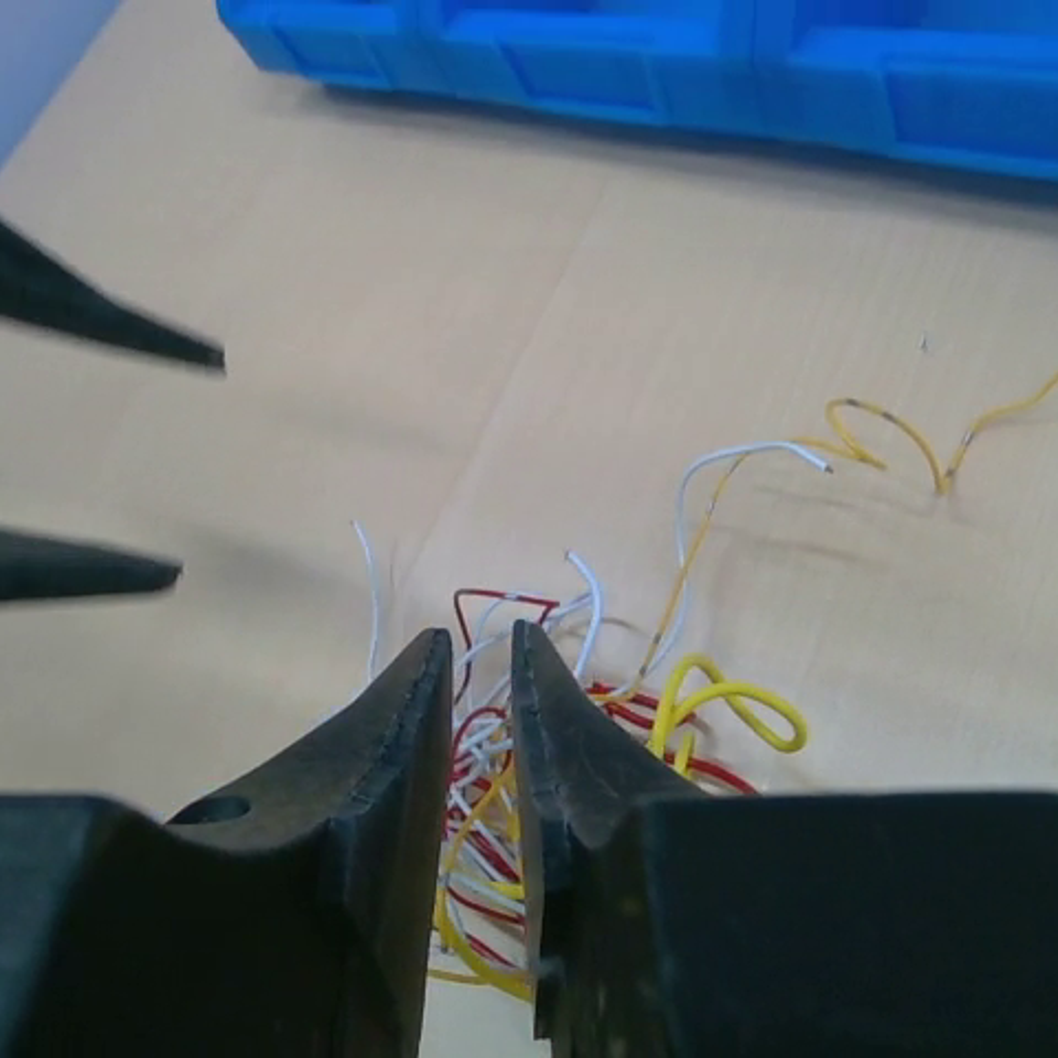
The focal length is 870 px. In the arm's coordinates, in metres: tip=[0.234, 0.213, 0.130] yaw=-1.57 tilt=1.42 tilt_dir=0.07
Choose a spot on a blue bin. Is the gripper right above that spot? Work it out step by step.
Blue bin: pixel (1052, 89)
Where the gripper would land: (669, 795)
Offset right in the picture ≈ 0.134 m
Offset up in the picture ≈ 0.152 m
Picture right, in the arm's axes = (cos(yaw), sin(yaw)) = (cos(-1.57), sin(-1.57)) = (0.001, -1.000)
Picture up, in the arm's axes = (-sin(yaw), cos(yaw)) = (1.000, 0.001)
Move = offset right * picture right + offset up * picture up = 0.134 * (0.001, -1.000) + 0.152 * (1.000, 0.001) = (0.152, -0.134) m
Target = tip + move = (0.234, 0.213) + (0.152, -0.134) = (0.386, 0.079) m
Length of the move = sqrt(0.152^2 + (-0.134)^2) = 0.203 m
Lined up (within 0.02 m)? 0.203 >= 0.02, so no
